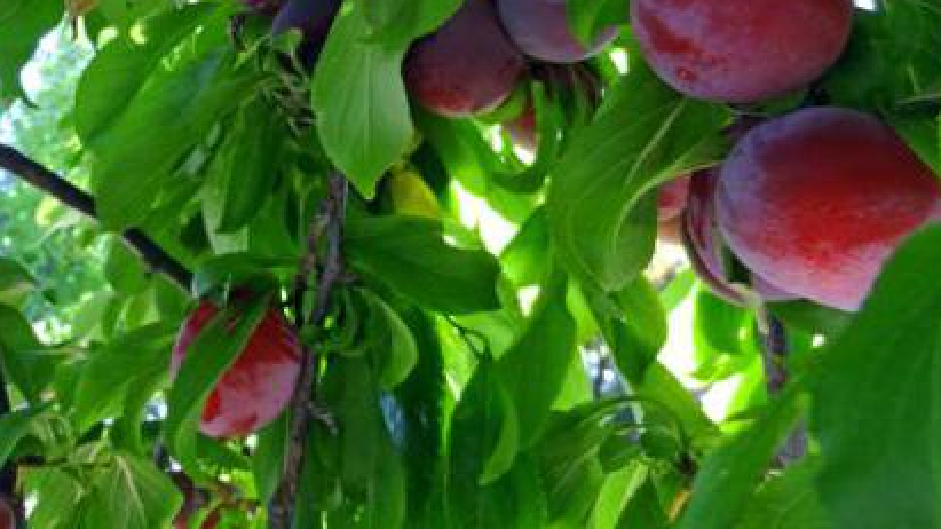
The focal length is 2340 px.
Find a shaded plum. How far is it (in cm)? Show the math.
Location: (740, 10)
Endpoints: (633, 12), (852, 8)
Size in pixels = sqrt((852 - 633)^2 + (12 - 8)^2) = 219 px
Real size: about 4.2 cm
Depth = focal length * real size / size in pixels = 2340 * 4.2 / 219 = 44.9 cm
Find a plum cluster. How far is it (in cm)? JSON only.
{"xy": [802, 154], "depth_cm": 43.0}
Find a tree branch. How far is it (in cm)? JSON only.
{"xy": [303, 406], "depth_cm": 55.5}
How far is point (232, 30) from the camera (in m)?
0.650
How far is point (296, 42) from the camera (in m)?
0.581
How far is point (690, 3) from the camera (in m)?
0.448
